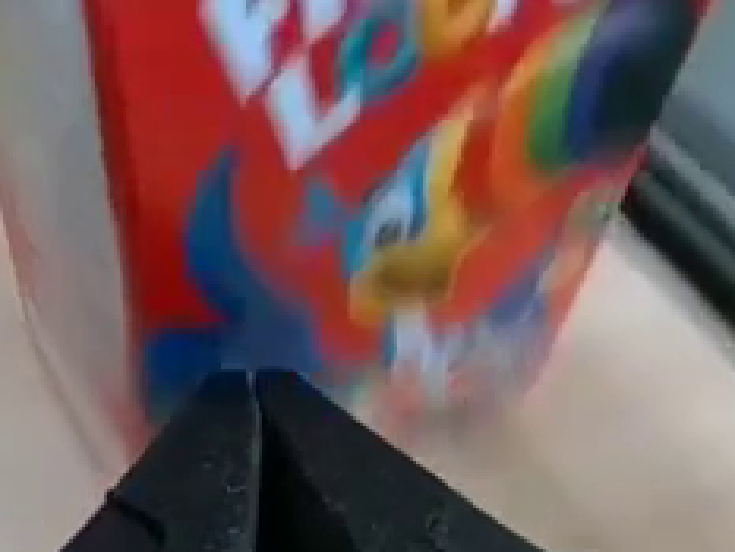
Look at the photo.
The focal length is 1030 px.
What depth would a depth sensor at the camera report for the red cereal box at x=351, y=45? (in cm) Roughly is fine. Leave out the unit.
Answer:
9
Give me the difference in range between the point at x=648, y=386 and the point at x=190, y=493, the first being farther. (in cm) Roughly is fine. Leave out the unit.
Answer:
11
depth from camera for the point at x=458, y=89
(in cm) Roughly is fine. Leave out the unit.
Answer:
11
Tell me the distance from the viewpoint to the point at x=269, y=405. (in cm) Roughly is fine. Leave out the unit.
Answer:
9
